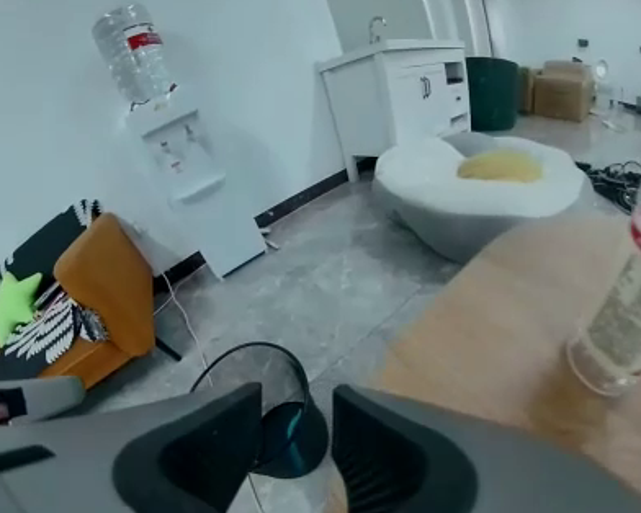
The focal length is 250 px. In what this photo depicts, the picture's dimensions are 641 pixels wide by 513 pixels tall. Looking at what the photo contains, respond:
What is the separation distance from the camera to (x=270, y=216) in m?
1.471

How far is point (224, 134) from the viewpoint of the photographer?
1.143m

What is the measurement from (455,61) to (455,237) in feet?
4.776

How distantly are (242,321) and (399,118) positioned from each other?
1.247m

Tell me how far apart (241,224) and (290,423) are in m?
0.850

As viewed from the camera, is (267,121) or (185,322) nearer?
(185,322)

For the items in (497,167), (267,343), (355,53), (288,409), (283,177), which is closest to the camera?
(267,343)

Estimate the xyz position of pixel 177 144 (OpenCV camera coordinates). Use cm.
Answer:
(-55.2, -44.6, 82.4)

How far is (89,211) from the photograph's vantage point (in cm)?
83.5

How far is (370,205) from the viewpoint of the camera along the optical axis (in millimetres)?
1350

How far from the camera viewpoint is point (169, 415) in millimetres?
59

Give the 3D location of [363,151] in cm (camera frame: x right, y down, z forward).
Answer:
(27.4, -65.5, 146.0)

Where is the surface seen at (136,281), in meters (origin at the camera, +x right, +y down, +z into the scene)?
(-0.726, 0.097, 0.817)

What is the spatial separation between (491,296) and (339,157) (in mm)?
1590

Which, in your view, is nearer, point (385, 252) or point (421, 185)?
point (421, 185)

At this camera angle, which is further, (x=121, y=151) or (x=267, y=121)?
(x=267, y=121)

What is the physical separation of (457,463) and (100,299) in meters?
0.784

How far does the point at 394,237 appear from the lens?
1.054 metres

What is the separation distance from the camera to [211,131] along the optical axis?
2.890 ft

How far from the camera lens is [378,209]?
1282 mm

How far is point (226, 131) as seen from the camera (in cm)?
114.3

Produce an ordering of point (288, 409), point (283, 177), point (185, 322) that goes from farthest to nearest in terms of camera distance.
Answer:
point (283, 177) > point (185, 322) > point (288, 409)

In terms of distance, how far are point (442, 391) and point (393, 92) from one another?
135.7cm
